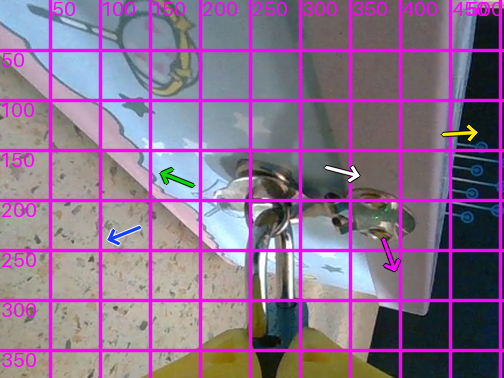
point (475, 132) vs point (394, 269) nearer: point (394, 269)
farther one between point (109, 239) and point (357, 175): point (109, 239)
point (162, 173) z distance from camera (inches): 4.2
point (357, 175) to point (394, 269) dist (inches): 1.9
